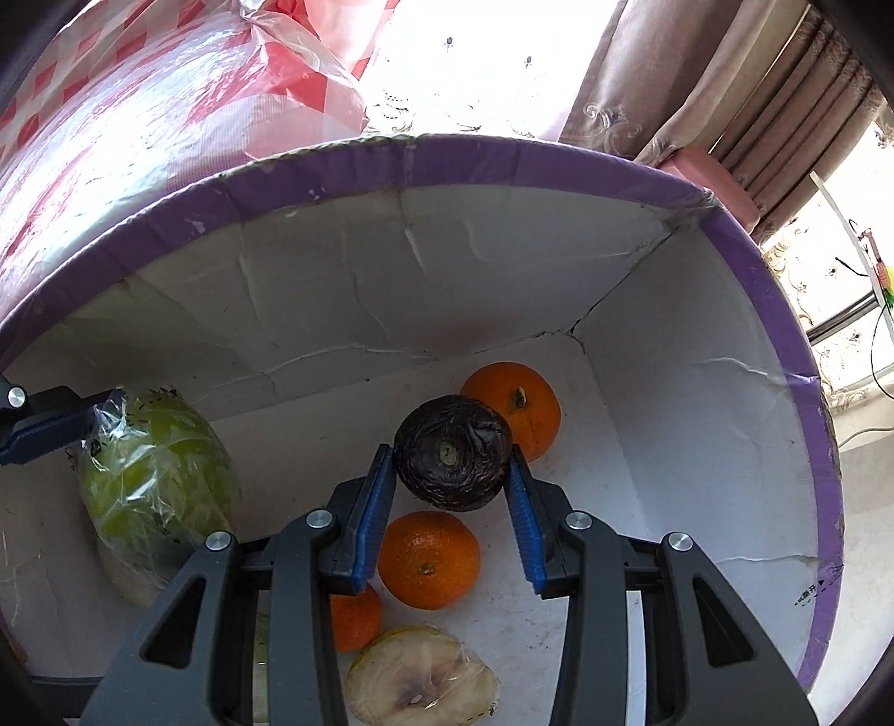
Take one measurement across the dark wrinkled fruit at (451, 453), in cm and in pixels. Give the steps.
Actual size: about 3.8 cm
Edges: (428, 502), (478, 401)
Apparent size = sqrt((478 - 428)^2 + (502 - 401)^2) = 113 px
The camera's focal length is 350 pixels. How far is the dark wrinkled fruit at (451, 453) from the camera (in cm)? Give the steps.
Depth = focal length * actual size / apparent size = 350 * 3.8 / 113 = 11.8 cm
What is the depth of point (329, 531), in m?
0.07
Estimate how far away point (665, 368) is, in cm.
13.2
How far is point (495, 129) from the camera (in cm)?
80.3
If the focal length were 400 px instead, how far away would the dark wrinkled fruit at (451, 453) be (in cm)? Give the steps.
Depth = focal length * actual size / apparent size = 400 * 3.8 / 113 = 13.5 cm
